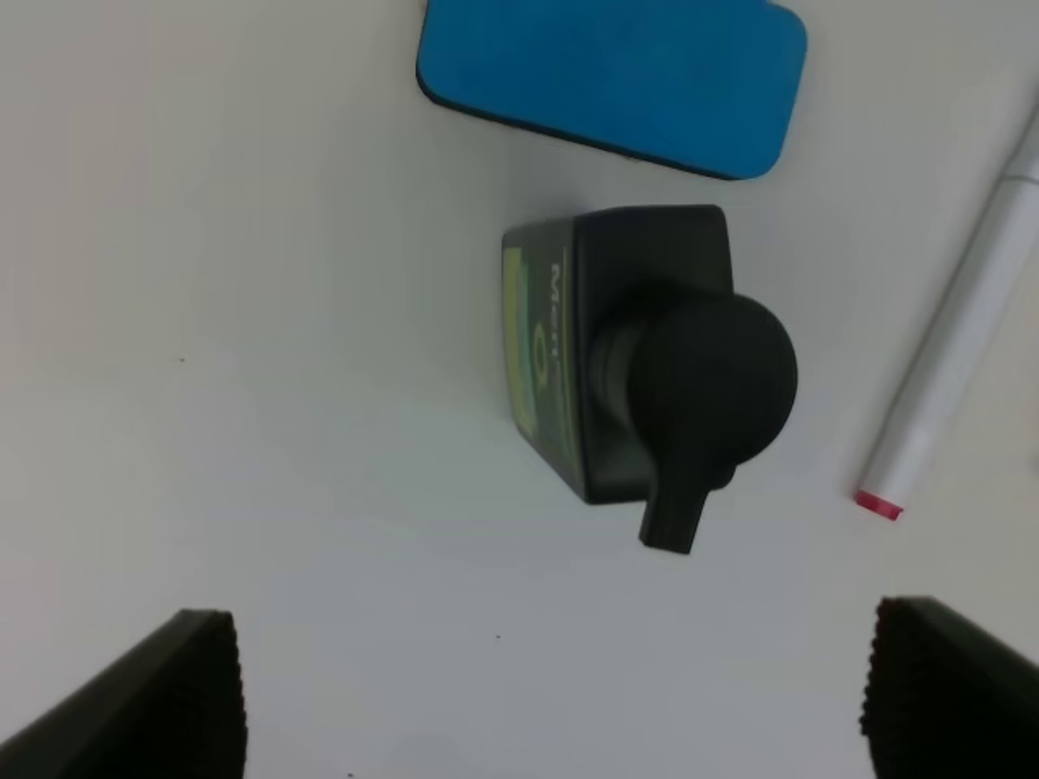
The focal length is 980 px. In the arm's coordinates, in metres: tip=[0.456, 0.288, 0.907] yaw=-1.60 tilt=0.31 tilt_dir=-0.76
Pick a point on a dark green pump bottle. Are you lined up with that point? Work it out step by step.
Dark green pump bottle: pixel (655, 377)
Going straight down, the gripper lands at: (409, 393)
Gap right in the picture ≈ 0.030 m
Gap up in the picture ≈ 0.024 m
Picture right, in the arm's axes = (cos(yaw), sin(yaw)) = (cos(-1.60), sin(-1.60)) = (-0.029, -1.000)
Picture up, in the arm's axes = (-sin(yaw), cos(yaw)) = (1.000, -0.029)
Move = gap right × picture right + gap up × picture up = 0.030 × (-0.029, -1.000) + 0.024 × (1.000, -0.029) = (0.023, -0.031) m
Target = tip + move = (0.456, 0.288) + (0.023, -0.031) = (0.479, 0.257) m
Length of the move = √(0.023² + (-0.031)²) = 0.039 m
Lined up (within 0.02 m)? 0.039 ≥ 0.02, so no
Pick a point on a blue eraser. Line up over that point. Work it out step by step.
Blue eraser: pixel (684, 85)
Going straight down, the gripper lands at: (409, 393)
Gap right in the picture ≈ 0.081 m
Gap up in the picture ≈ 0.090 m
Picture right, in the arm's axes = (cos(yaw), sin(yaw)) = (cos(-1.60), sin(-1.60)) = (-0.029, -1.000)
Picture up, in the arm's axes = (-sin(yaw), cos(yaw)) = (1.000, -0.029)
Move = gap right × picture right + gap up × picture up = 0.081 × (-0.029, -1.000) + 0.090 × (1.000, -0.029) = (0.088, -0.084) m
Target = tip + move = (0.456, 0.288) + (0.088, -0.084) = (0.544, 0.204) m
Length of the move = √(0.088² + (-0.084)²) = 0.122 m
Lined up to begin with (within 0.02 m)? 0.122 ≥ 0.02, so no
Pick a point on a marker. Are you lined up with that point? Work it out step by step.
Marker: pixel (1004, 239)
Going straight down, the gripper lands at: (409, 393)
Gap right in the picture ≈ 0.191 m
Gap up in the picture ≈ 0.045 m
Picture right, in the arm's axes = (cos(yaw), sin(yaw)) = (cos(-1.60), sin(-1.60)) = (-0.029, -1.000)
Picture up, in the arm's axes = (-sin(yaw), cos(yaw)) = (1.000, -0.029)
Move = gap right × picture right + gap up × picture up = 0.191 × (-0.029, -1.000) + 0.045 × (1.000, -0.029) = (0.039, -0.192) m
Target = tip + move = (0.456, 0.288) + (0.039, -0.192) = (0.495, 0.096) m
Length of the move = √(0.039² + (-0.192)²) = 0.196 m
Lined up (within 0.02 m)? 0.196 ≥ 0.02, so no
